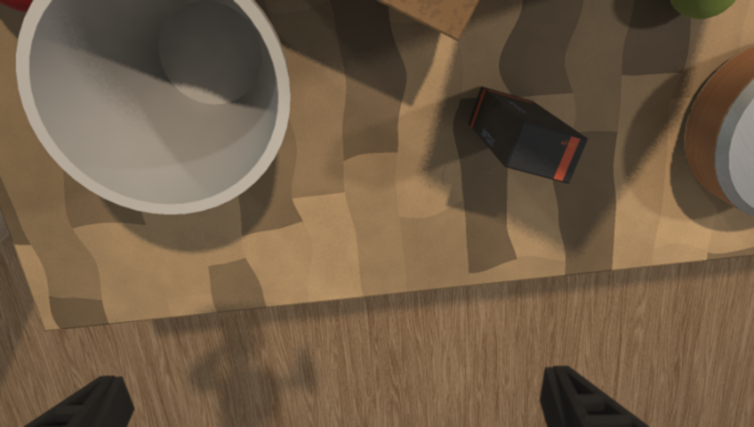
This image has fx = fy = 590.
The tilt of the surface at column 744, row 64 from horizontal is 90°.
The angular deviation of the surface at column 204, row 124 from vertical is 13°.
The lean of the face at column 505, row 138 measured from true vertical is 0°.
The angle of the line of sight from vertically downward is 23°.
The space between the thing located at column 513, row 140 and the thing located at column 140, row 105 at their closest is 9cm.
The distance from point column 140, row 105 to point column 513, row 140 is 15cm.
